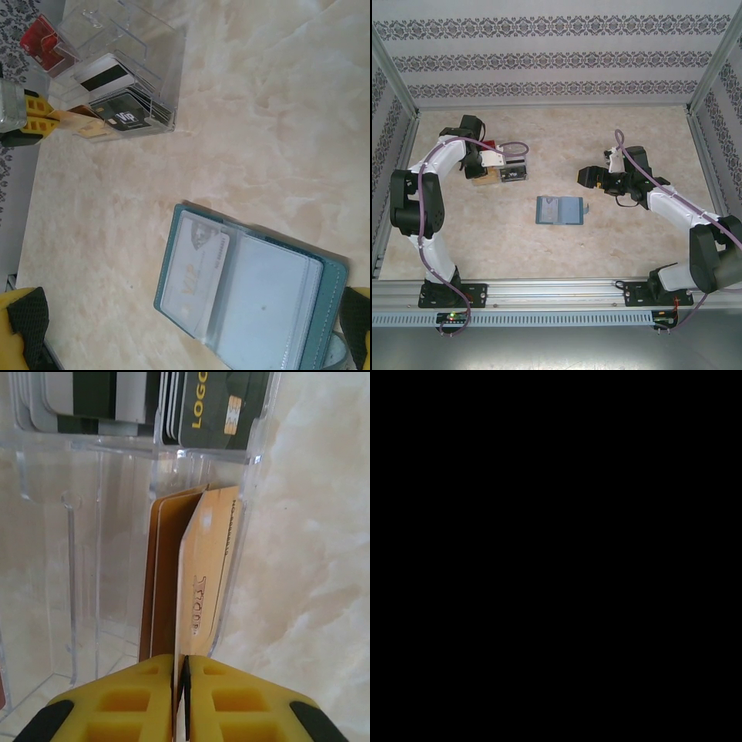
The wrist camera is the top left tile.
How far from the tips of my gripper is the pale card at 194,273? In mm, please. 165
